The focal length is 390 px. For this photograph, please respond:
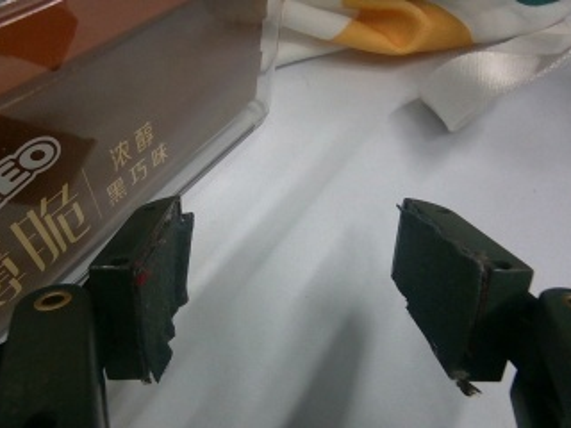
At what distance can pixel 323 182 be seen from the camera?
146mm

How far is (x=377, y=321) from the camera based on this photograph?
4.60 inches

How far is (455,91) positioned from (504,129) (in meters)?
0.047

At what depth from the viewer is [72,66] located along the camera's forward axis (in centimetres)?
7.4

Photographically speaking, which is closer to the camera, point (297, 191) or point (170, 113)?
point (170, 113)

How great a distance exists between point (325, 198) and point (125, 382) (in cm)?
8.7

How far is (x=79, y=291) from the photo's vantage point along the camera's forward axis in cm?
6.1

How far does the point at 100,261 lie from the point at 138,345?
16 millimetres

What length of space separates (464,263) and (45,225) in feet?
0.295

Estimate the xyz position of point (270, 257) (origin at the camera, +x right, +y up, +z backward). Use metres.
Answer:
(-0.005, -0.014, -0.124)

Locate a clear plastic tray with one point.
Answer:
(248, 111)

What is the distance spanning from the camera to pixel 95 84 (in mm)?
81

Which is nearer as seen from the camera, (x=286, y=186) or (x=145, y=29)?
(x=145, y=29)

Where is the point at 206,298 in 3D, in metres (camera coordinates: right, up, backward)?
(-0.023, -0.025, -0.112)

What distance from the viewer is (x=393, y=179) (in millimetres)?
153

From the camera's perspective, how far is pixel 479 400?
108 mm

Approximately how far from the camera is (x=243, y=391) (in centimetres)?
9.9
